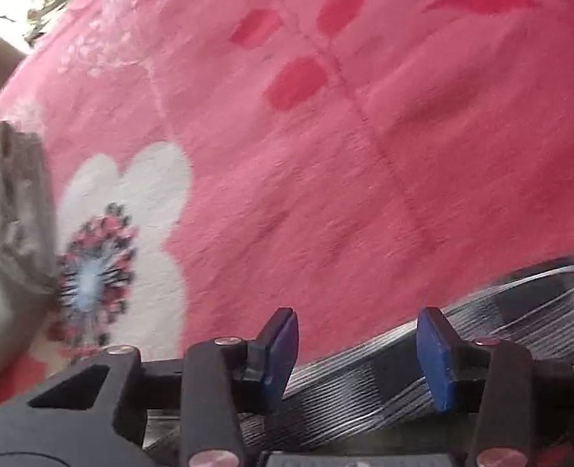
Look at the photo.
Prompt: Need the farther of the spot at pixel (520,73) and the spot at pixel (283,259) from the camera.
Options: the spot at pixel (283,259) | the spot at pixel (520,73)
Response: the spot at pixel (283,259)

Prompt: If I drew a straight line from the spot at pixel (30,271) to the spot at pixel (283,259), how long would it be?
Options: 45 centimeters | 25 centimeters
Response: 25 centimeters

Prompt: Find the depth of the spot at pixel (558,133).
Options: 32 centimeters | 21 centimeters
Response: 21 centimeters

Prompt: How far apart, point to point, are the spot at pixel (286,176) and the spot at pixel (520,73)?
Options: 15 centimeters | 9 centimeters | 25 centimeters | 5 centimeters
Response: 15 centimeters

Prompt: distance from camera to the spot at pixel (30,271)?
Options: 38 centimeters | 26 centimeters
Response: 38 centimeters

